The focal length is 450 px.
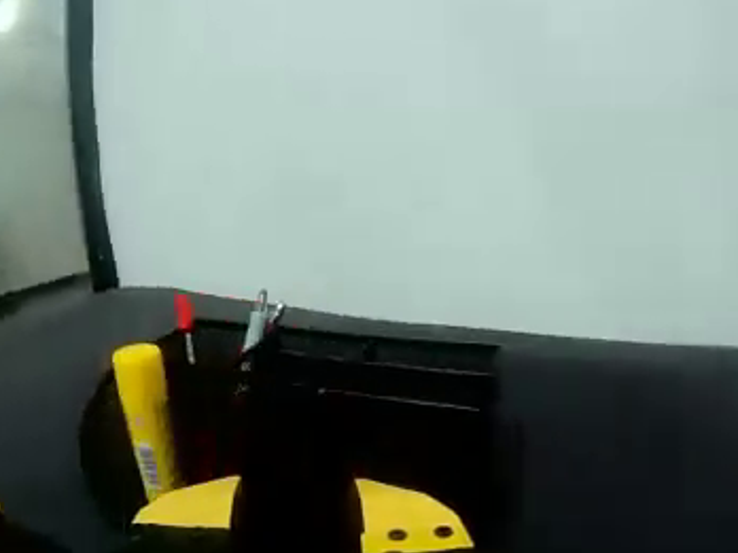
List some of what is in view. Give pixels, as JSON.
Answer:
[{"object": "black marker", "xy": [293, 501]}]

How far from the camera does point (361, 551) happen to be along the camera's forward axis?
0.076 m

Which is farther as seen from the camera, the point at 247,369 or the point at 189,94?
the point at 189,94

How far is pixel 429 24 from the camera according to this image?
1.572 feet

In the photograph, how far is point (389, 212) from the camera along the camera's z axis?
0.575 meters

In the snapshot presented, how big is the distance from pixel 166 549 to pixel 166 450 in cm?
20.0

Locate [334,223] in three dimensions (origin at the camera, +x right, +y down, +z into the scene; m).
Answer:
(-0.048, -0.073, 0.617)

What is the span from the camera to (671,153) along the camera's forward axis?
394 mm

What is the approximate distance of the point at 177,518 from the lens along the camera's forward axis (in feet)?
0.253

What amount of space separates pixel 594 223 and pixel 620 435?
0.815 ft

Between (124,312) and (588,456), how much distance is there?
735 millimetres

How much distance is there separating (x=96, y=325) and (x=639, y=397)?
0.757 meters

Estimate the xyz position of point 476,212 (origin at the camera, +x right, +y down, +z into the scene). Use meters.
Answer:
(0.129, -0.075, 0.521)

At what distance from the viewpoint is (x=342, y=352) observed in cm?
26.9

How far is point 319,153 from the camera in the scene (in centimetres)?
59.9

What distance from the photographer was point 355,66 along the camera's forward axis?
1.765 feet

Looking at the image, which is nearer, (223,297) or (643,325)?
(643,325)

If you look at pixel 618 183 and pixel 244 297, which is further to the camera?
pixel 244 297
